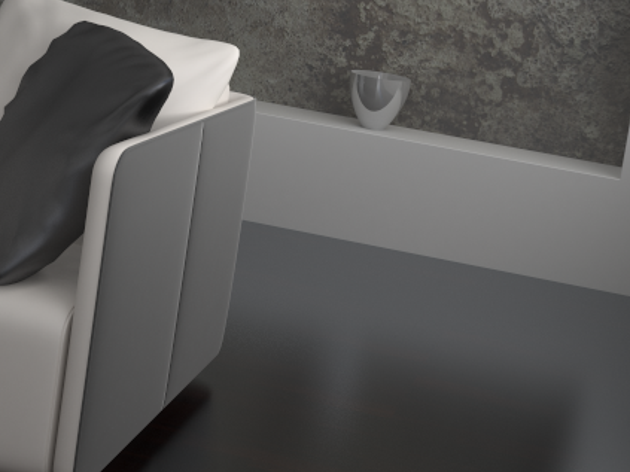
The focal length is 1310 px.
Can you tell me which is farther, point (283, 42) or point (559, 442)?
point (283, 42)

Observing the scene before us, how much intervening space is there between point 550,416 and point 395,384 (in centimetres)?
38

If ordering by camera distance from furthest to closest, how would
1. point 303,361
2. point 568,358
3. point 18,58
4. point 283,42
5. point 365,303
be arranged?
1. point 283,42
2. point 365,303
3. point 568,358
4. point 303,361
5. point 18,58

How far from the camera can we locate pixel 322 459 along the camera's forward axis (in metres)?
2.78

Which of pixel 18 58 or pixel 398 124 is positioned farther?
pixel 398 124

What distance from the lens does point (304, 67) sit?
4.84m

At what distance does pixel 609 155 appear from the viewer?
460 centimetres

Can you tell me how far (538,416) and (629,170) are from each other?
4.63ft

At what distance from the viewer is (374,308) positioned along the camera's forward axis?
3865 millimetres

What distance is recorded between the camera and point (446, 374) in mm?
3385

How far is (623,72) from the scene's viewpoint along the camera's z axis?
453cm

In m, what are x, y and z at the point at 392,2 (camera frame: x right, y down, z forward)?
(0.28, -0.85, 4.70)

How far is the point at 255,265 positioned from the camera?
13.6ft

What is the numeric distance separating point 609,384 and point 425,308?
0.67 meters

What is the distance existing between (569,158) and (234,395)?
2.00 m

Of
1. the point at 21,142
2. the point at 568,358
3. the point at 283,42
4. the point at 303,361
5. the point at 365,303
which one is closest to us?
the point at 21,142

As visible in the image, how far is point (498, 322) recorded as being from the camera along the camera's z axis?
3.90m

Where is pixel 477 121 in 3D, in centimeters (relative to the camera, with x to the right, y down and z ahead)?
(59, -41, 471)

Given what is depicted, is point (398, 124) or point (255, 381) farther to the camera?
point (398, 124)

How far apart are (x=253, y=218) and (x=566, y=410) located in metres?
1.75

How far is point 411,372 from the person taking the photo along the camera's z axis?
336 cm

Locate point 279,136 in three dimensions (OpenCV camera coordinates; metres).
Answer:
(-0.12, -0.35, 4.62)

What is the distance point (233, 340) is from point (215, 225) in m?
0.64
